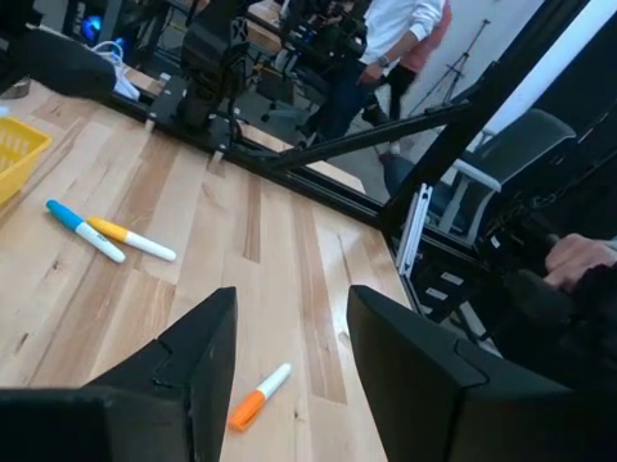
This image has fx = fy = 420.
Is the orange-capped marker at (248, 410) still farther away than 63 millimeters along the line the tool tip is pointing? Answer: Yes.
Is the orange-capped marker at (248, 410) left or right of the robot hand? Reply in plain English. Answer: Horizontally, the orange-capped marker at (248, 410) is offset from the gripper to the left.
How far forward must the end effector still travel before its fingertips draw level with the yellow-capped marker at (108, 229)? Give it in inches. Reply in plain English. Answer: The axial distance from the jaws to the yellow-capped marker at (108, 229) is 10.6 inches.
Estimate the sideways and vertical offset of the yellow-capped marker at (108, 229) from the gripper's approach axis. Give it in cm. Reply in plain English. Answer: The alignment correction needed for the yellow-capped marker at (108, 229) in the gripper's own frame is 15.1 centimeters left and 7.1 centimeters down.
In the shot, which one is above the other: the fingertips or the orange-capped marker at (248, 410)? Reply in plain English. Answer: The fingertips appear above the orange-capped marker at (248, 410) in the shot.
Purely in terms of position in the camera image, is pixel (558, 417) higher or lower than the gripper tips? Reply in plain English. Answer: In the camera image, pixel (558, 417) appears lower than the gripper tips.
